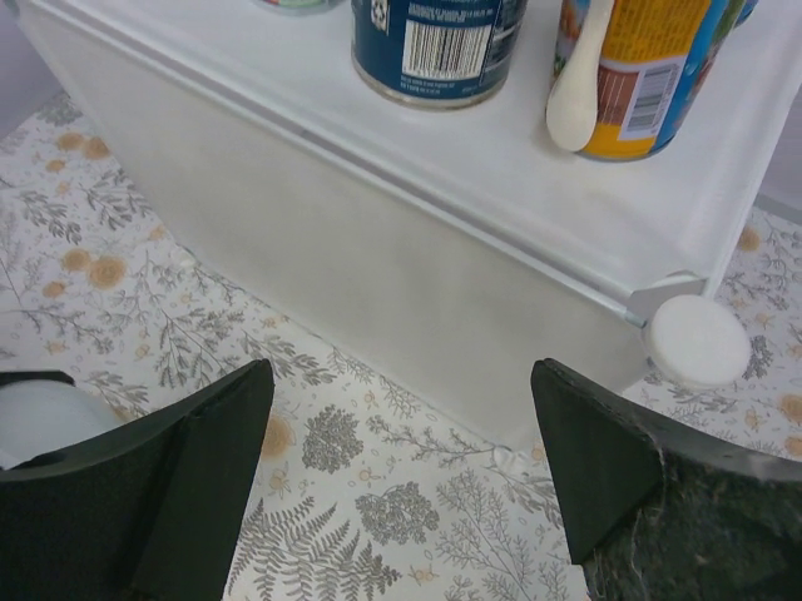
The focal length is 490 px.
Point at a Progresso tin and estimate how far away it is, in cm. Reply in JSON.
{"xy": [427, 53], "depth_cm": 21.6}
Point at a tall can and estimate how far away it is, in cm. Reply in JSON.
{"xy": [661, 46], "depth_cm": 18.3}
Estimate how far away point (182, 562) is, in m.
0.09
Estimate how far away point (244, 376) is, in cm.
12.5
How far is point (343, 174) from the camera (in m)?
0.23
